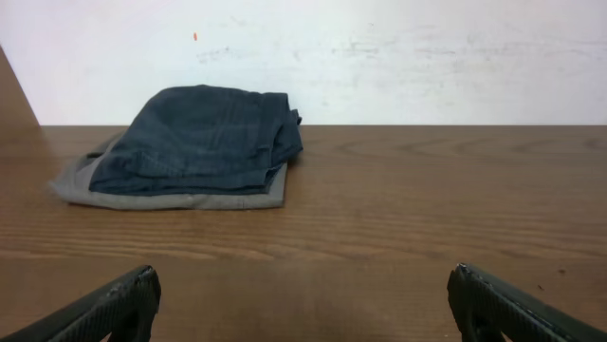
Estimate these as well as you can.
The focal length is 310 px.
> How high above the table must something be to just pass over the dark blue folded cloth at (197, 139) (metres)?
approximately 0.082 metres
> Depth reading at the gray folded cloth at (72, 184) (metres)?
approximately 0.379 metres
